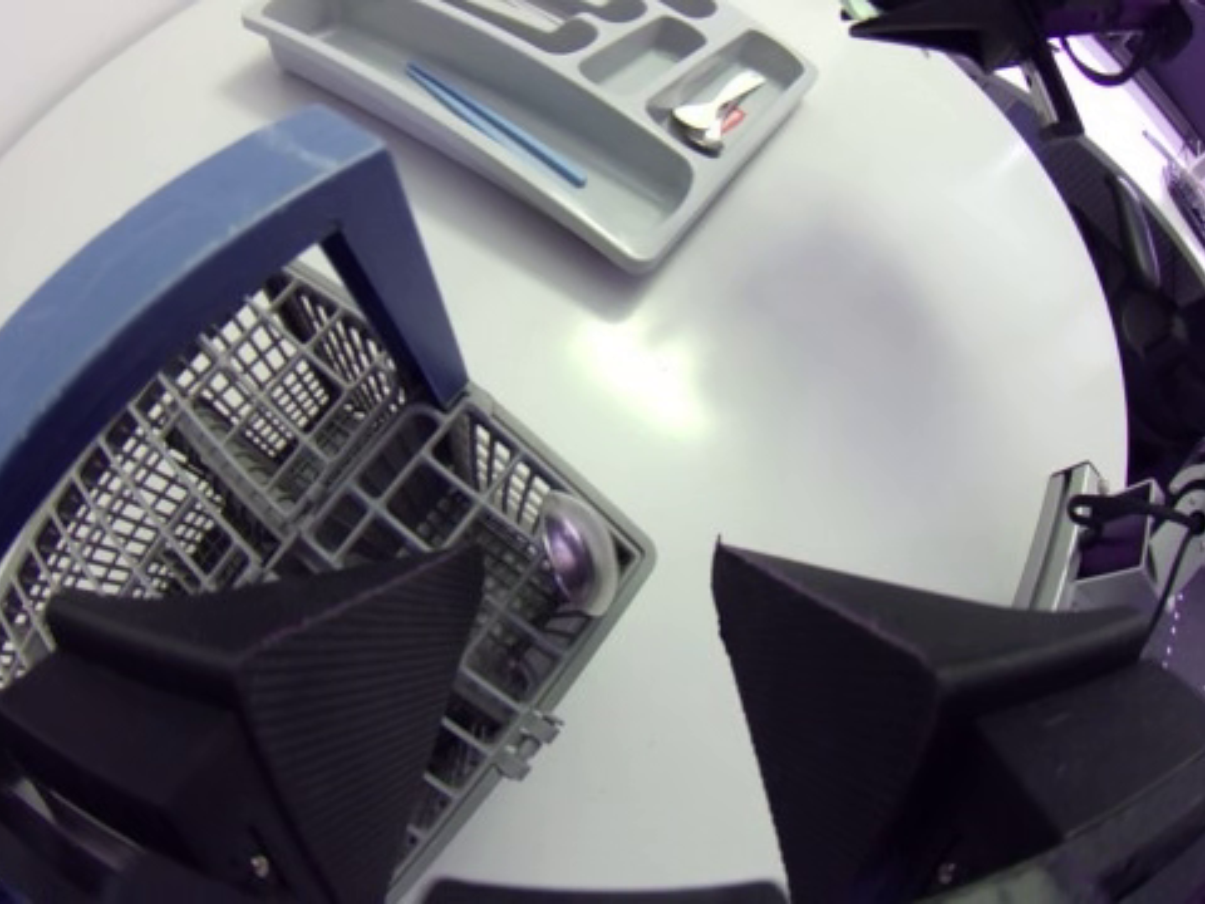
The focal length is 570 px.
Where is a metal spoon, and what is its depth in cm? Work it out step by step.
Location: (571, 548)
Endpoints: (547, 567), (612, 539)
Apparent span = √((612 − 547)² + (567 − 539)²) = 71 px
True span ≈ 1.5 cm
Distance = focal length × true span / apparent span = 570 × 1.5 / 71 = 12.0 cm
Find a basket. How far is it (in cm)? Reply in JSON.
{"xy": [202, 428], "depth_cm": 12.5}
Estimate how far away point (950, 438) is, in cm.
31.3
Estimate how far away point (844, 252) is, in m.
0.349
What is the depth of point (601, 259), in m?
0.309
